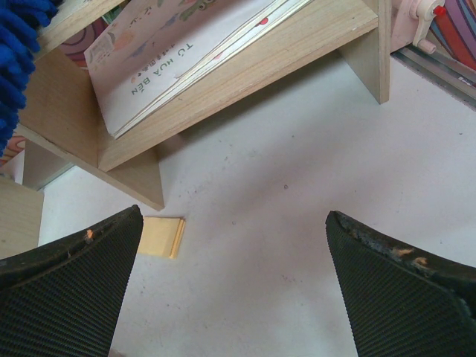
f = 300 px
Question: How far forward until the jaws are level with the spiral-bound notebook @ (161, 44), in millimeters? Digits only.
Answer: 247

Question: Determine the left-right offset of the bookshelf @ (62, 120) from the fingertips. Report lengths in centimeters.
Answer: 17.8 left

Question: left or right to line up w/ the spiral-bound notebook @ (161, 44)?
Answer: left

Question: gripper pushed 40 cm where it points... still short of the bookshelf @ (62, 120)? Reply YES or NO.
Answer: NO.

